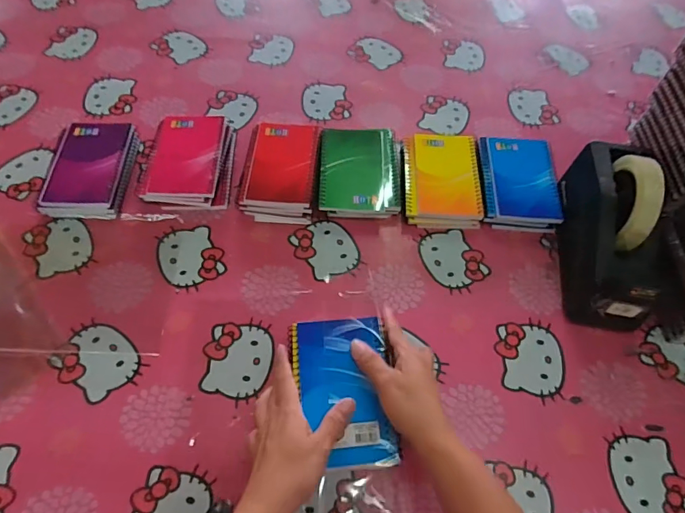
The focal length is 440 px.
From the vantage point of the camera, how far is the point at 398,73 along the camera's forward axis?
2.285 feet

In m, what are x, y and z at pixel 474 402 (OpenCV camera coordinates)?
(0.138, 0.153, 0.458)

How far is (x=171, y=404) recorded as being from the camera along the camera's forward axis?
443 mm

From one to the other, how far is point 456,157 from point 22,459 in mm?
580

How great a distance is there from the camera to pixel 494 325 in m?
0.50

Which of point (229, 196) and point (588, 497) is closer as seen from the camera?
point (588, 497)

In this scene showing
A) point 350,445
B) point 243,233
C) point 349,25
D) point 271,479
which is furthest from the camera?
point 349,25

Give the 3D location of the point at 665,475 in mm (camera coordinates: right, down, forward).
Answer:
(318, 216, 430)

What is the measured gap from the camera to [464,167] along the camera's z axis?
57.0cm

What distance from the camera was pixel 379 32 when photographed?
2.454 ft

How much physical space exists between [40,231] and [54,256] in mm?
42

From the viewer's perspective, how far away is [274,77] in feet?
2.25

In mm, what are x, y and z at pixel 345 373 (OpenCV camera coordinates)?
(2, 110, 410)

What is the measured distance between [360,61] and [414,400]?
1.827ft

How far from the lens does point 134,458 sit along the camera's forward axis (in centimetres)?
41.6

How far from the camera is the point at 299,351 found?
419 mm

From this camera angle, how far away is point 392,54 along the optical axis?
718mm

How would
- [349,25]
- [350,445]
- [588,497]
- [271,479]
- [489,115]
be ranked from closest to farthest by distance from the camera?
[271,479]
[350,445]
[588,497]
[489,115]
[349,25]

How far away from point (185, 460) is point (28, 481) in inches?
5.62

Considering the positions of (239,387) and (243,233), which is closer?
(239,387)

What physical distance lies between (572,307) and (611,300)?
0.05 metres

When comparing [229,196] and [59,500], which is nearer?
[59,500]

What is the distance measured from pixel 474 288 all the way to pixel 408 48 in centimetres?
44.1
